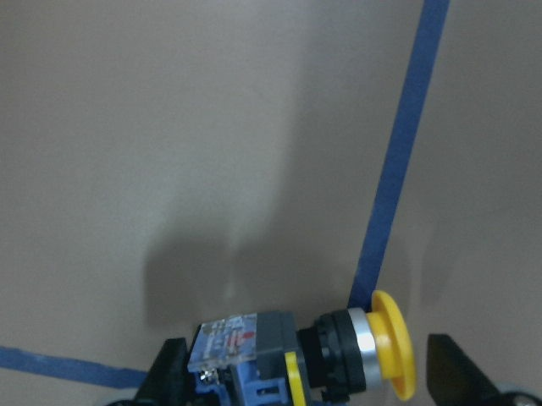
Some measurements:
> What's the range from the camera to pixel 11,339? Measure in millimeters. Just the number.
169
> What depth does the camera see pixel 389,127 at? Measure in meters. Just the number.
0.16
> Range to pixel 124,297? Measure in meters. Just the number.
0.17
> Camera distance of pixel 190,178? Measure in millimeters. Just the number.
163
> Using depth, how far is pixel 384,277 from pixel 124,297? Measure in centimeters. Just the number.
11
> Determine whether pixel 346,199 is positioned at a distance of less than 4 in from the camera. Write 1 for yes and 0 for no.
0
